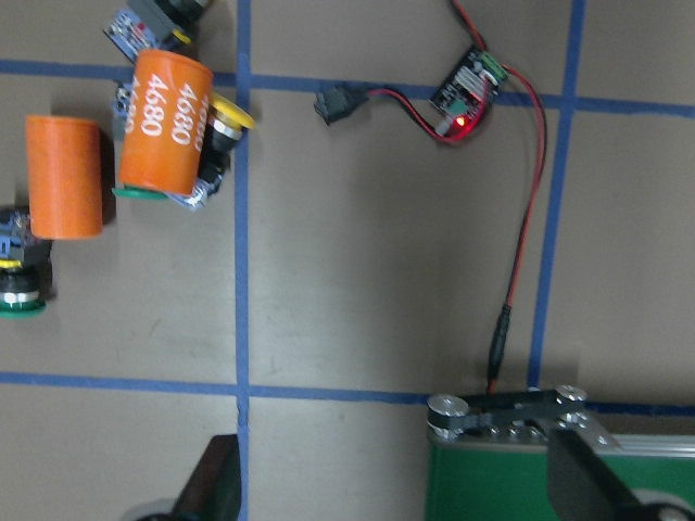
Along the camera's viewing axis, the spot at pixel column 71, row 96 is 0.367 metres out.
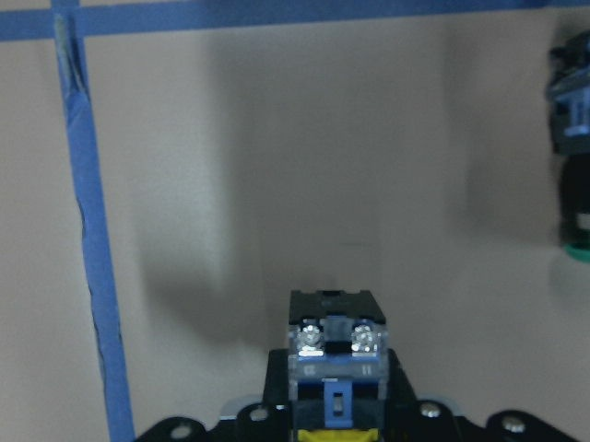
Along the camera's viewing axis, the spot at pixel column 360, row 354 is 0.130 metres out.
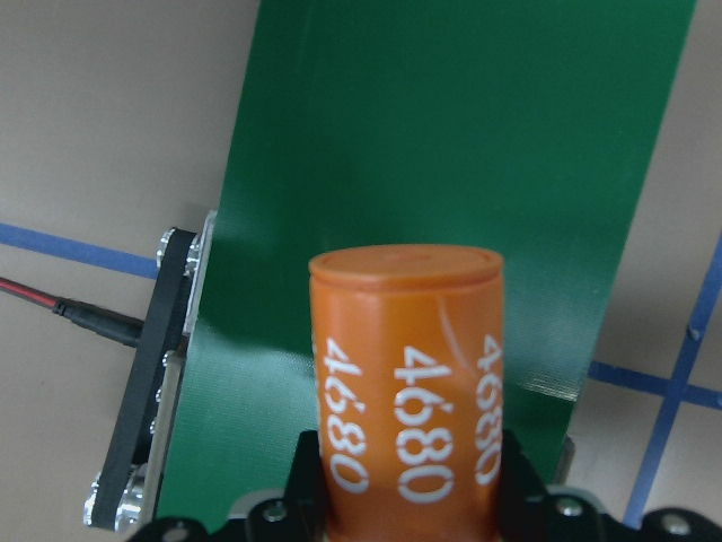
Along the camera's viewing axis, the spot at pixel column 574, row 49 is 0.183 metres out.
